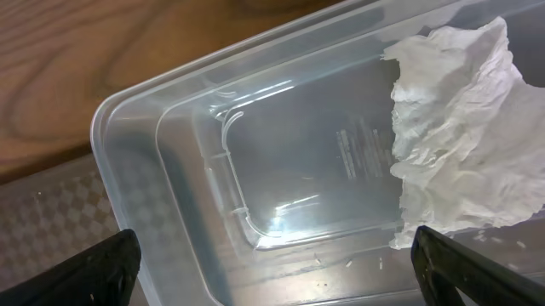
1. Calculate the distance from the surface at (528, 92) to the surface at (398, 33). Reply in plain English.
The Euclidean distance from the surface at (528, 92) to the surface at (398, 33) measures 7.4 cm.
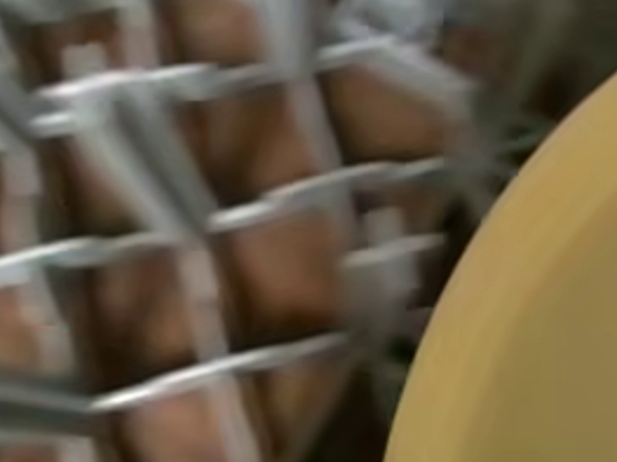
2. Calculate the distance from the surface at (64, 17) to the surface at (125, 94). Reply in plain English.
The Euclidean distance from the surface at (64, 17) to the surface at (125, 94) measures 11.7 cm.
